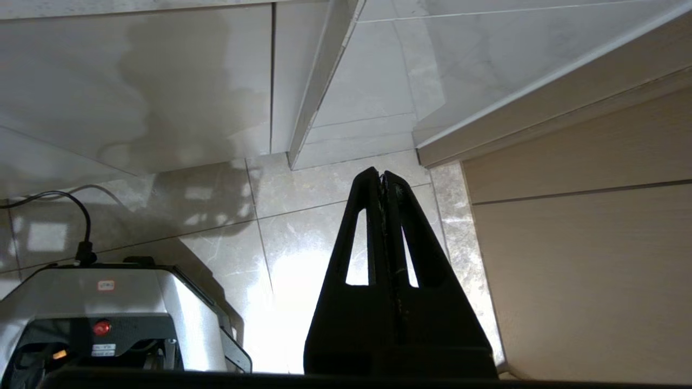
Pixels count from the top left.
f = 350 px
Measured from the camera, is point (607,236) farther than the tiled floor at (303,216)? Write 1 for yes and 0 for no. 0
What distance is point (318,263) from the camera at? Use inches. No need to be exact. approximately 40 in
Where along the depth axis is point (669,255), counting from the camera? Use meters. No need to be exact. approximately 0.58 m
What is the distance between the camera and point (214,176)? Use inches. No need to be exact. approximately 37 in
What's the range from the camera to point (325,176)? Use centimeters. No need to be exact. approximately 102 cm
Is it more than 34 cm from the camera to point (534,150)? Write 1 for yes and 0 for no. 1
